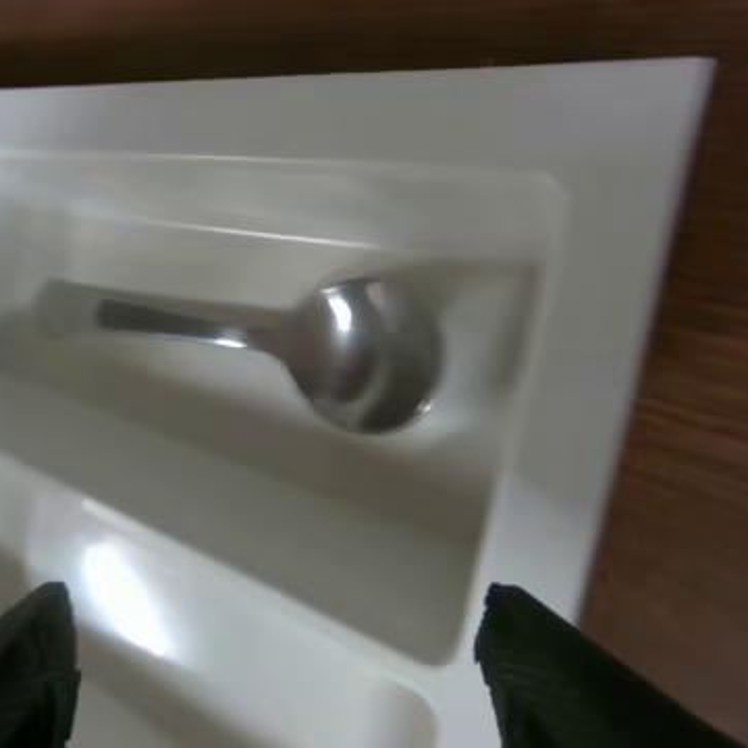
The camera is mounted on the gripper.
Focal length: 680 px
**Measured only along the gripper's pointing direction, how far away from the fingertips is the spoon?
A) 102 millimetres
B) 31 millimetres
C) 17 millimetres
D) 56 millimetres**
A)

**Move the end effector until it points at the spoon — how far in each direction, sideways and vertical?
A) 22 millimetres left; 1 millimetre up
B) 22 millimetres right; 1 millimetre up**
B)

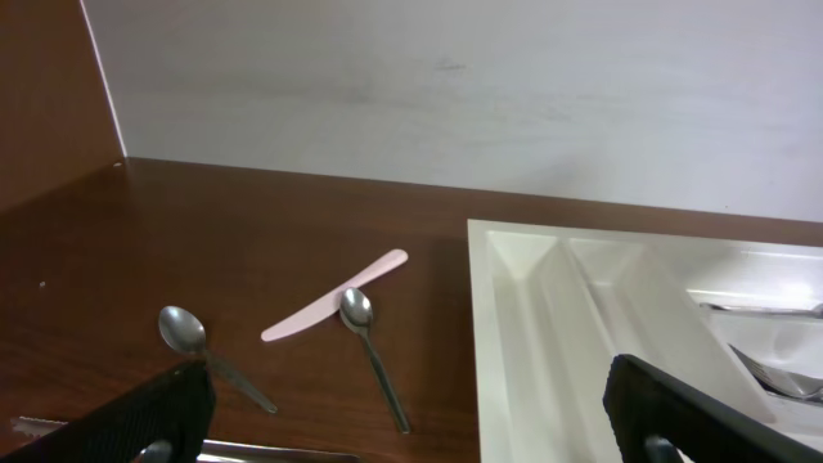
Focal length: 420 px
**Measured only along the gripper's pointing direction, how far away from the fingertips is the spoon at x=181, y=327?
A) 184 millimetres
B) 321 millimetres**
A)

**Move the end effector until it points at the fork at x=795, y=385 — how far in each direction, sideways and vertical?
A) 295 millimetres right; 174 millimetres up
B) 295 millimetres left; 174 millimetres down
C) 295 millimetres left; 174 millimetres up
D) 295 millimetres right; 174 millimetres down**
D)

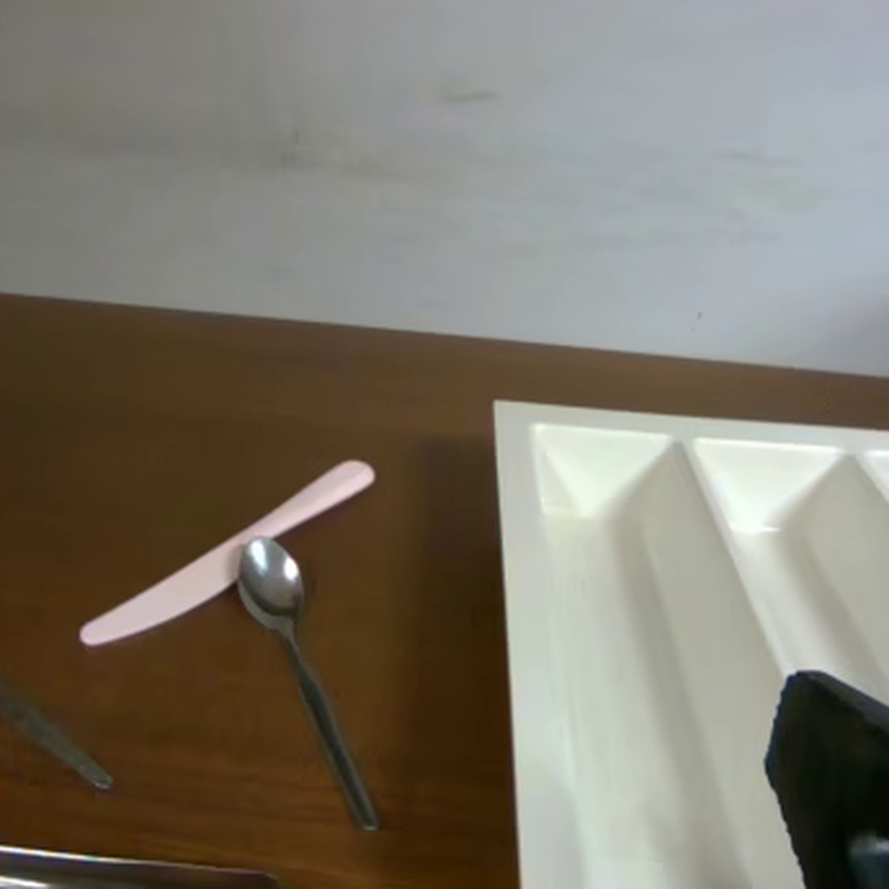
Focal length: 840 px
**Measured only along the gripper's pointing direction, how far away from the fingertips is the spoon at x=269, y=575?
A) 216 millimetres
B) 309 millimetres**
A)

